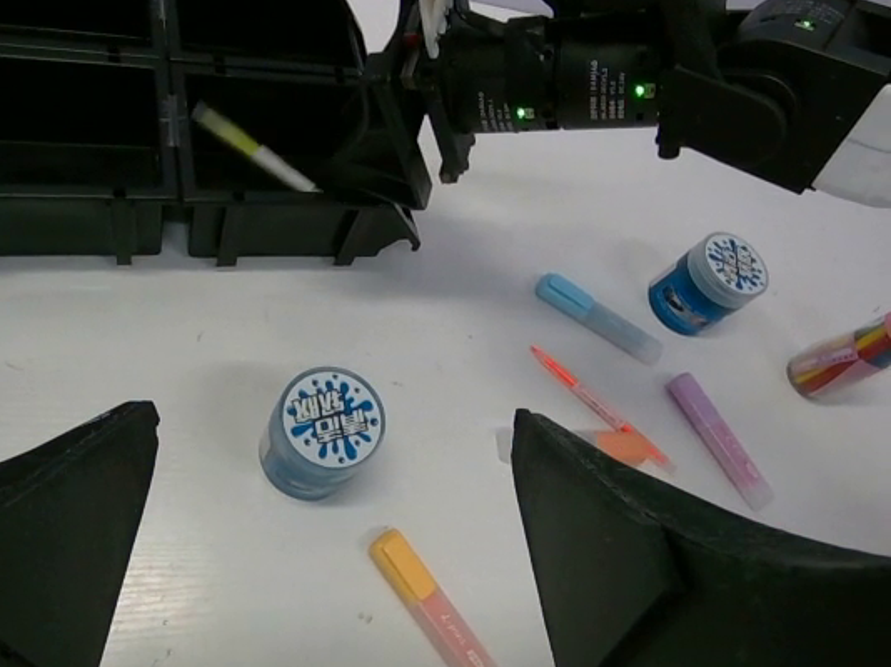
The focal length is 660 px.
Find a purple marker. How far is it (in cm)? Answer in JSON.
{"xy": [684, 391], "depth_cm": 53.1}
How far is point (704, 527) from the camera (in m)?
0.079
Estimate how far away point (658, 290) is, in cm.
57.5
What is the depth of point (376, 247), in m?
0.503
